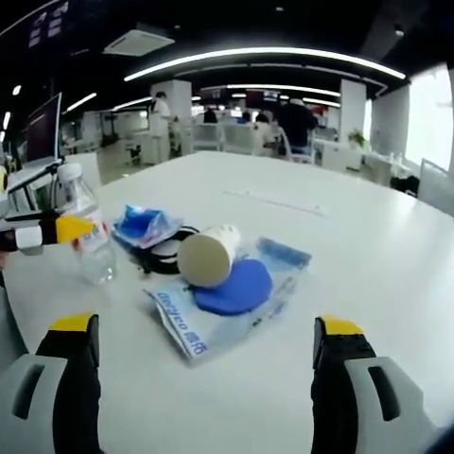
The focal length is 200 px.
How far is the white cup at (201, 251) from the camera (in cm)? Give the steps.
True span ~ 6.4 cm
Endpoints: (181, 244), (233, 262)
Apparent span = sqrt((233 - 181)**2 + (262 - 244)**2) = 55 px
Depth = focal length * true span / apparent span = 200 * 6.4 / 55 = 23.3 cm
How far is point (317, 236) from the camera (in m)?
0.350
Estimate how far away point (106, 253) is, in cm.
25.5
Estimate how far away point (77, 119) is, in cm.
417.6
